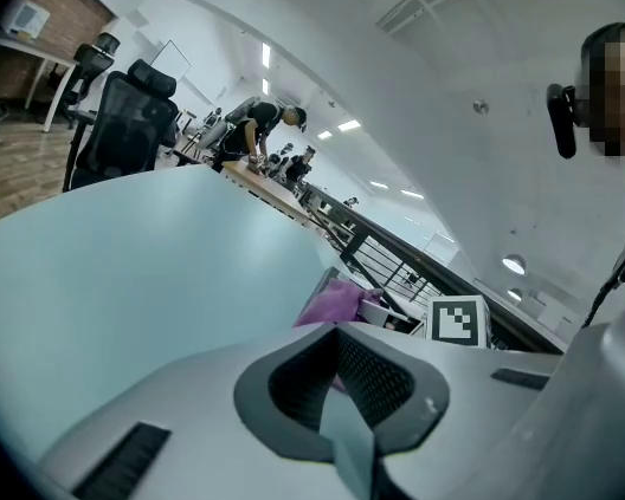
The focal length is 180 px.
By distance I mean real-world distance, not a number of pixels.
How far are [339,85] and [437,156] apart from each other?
1858 millimetres

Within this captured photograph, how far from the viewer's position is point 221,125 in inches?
57.03

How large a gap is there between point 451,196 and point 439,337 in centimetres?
361.3

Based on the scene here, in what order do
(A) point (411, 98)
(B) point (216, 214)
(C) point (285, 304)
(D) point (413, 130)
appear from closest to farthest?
(C) point (285, 304) → (B) point (216, 214) → (A) point (411, 98) → (D) point (413, 130)

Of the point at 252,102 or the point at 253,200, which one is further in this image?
the point at 252,102

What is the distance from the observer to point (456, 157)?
2.104 meters

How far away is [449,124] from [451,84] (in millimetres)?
612

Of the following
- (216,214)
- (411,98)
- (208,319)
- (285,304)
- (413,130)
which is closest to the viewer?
(208,319)

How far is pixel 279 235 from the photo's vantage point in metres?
0.636

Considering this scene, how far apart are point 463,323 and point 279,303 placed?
11.11 inches

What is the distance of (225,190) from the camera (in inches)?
25.32

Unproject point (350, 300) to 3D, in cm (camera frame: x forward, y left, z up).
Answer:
(27.2, -5.8, -8.0)

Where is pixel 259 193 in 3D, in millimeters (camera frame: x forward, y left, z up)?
(1248, 389, 405)

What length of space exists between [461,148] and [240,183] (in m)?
3.160

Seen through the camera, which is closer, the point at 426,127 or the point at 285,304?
the point at 285,304

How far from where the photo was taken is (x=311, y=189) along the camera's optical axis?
81.40 inches

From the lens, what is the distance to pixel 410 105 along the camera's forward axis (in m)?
1.740

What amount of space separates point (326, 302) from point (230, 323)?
0.441 feet

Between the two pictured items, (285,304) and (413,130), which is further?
(413,130)

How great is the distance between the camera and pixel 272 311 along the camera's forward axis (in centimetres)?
29.7

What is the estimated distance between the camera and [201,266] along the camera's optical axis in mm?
275

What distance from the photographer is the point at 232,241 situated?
0.400m

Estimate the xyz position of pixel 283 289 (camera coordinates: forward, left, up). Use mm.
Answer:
(374, 61, -82)
